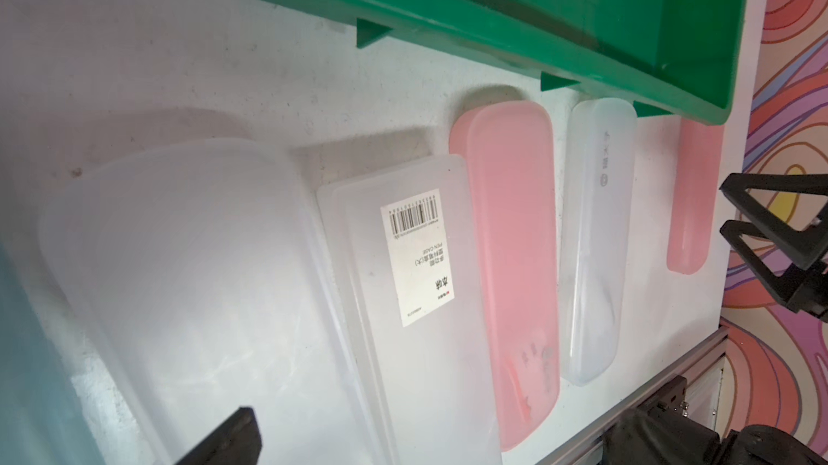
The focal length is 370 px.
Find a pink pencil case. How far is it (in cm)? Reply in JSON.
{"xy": [500, 135], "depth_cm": 20.6}
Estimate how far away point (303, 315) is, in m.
0.158
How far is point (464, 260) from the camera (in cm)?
19.0
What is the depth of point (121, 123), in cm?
12.0
